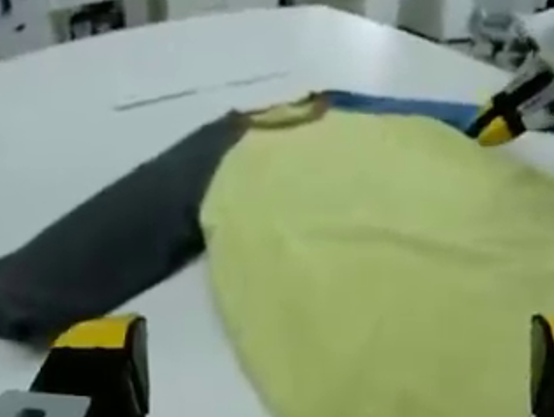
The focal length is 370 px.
**which of pixel (208, 11) and pixel (431, 294) does the camera see from farther away**
Pixel (208, 11) lies farther out.

**Range to pixel (544, 312) in inches?**
Estimated at 8.3 inches.

**Estimate how far pixel (215, 50) lies from pixel (115, 4) in the physical scene. In inches, please.**
That's roughly 174.7 inches.

**What's the range from the camera to pixel (115, 4) in inches?**
It's about 156.2 inches away.

**what is distance of pixel (539, 109) to the camera
In inches, please.**
12.1 inches or so.

